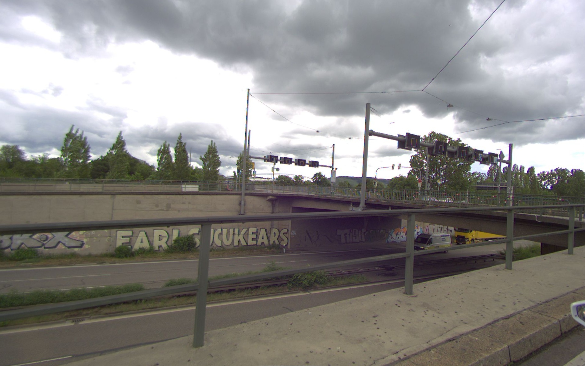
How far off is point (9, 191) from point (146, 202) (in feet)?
34.0

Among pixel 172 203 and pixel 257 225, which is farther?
pixel 257 225

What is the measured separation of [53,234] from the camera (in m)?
26.6

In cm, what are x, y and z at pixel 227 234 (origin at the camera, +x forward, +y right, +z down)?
(3456, -779, 546)

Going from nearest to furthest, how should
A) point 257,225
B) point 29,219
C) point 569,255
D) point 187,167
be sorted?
point 569,255
point 29,219
point 257,225
point 187,167

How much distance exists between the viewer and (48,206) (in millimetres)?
26462

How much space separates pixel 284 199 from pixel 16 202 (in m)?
25.7

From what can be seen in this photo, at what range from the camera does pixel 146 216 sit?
1194 inches

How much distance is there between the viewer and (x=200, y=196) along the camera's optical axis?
108ft

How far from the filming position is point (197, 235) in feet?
108

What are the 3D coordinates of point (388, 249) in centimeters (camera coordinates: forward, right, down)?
(3961, 1238, 816)

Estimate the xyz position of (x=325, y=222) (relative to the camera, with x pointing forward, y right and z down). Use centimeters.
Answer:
(4128, 422, 498)

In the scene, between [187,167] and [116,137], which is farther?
[187,167]

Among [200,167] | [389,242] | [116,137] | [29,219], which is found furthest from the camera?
[200,167]

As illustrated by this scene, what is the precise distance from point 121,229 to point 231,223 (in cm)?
1095

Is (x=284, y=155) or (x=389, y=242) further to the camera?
(x=284, y=155)

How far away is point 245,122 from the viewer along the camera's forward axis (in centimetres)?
3512

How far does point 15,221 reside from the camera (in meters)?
25.3

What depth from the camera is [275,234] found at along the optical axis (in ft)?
124

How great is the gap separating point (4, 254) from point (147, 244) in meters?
10.7

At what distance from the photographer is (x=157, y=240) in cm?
3082

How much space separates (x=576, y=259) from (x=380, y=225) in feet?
141

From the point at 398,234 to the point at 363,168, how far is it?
28.7m
